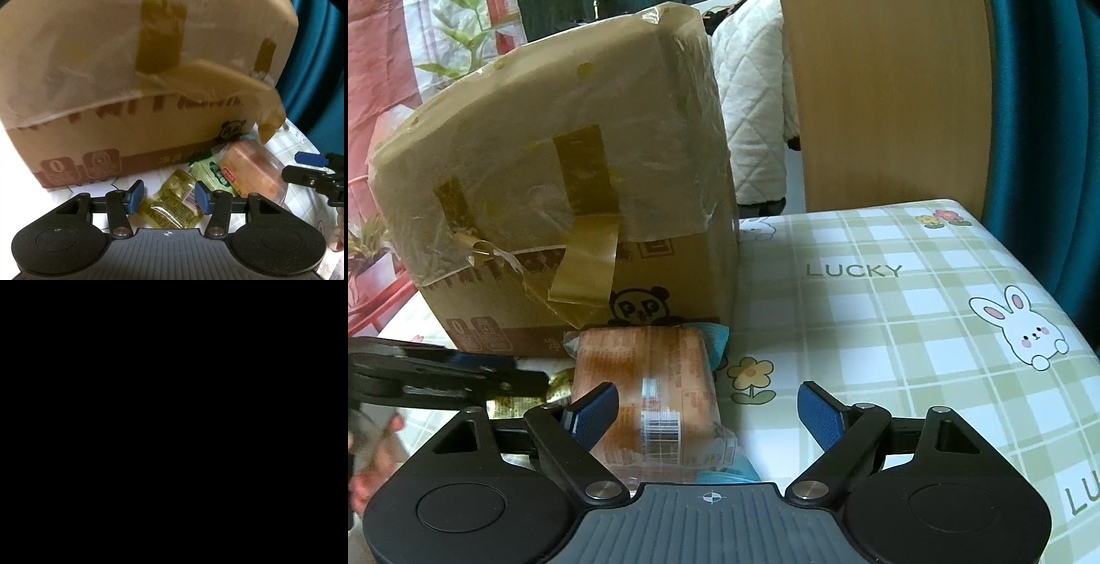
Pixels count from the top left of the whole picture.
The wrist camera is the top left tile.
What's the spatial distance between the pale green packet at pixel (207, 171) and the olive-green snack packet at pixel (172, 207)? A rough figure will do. Around 0.06 meters.
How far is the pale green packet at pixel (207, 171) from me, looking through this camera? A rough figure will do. Somewhere near 0.18 meters.
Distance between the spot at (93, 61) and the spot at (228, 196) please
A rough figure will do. Around 0.11 meters, point to point.
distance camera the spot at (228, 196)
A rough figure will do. Looks like 0.09 meters.
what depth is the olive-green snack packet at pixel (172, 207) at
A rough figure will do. Close to 0.16 meters.
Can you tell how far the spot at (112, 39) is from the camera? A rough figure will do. Roughly 0.07 meters.
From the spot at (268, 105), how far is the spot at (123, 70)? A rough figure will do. Roughly 0.10 meters.
